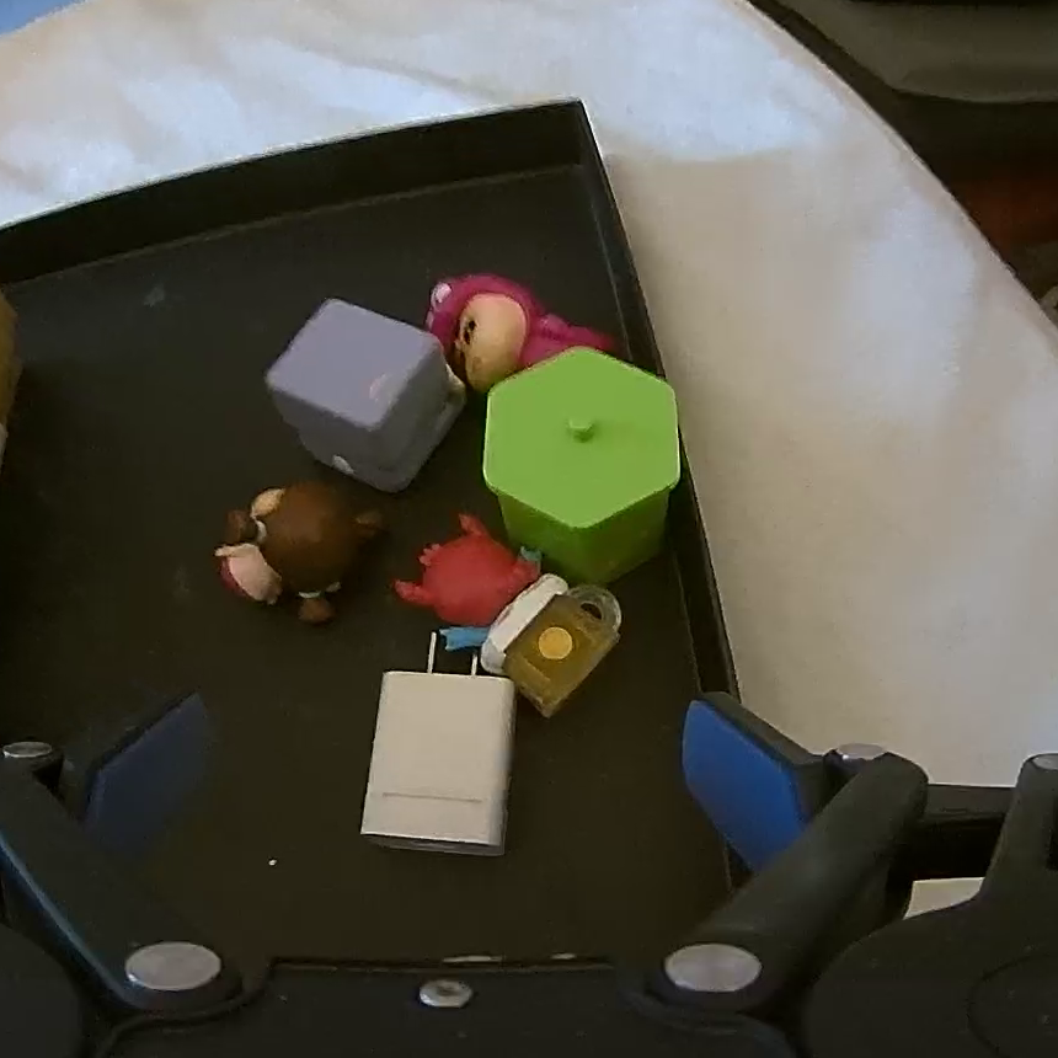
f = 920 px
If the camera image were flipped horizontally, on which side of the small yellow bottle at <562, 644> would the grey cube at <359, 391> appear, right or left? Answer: right
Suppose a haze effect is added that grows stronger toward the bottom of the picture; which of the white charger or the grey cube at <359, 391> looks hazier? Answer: the white charger
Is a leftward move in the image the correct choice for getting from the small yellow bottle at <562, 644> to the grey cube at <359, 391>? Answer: yes
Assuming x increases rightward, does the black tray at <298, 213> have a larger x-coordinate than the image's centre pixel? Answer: no
